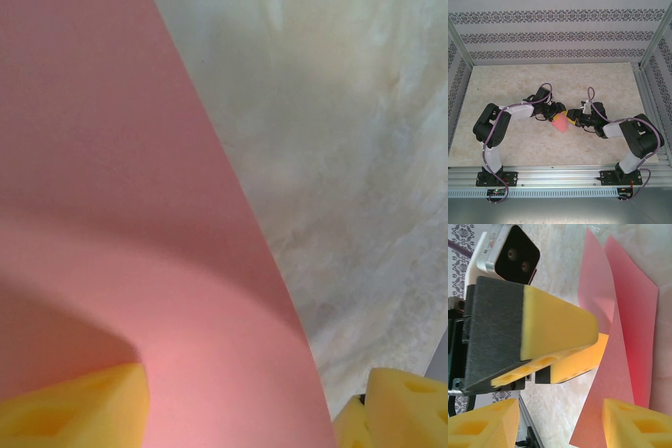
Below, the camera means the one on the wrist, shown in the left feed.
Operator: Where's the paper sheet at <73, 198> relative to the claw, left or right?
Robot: left
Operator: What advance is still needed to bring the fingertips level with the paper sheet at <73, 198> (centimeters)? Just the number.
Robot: 1.0
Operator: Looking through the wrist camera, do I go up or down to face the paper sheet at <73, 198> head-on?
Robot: up
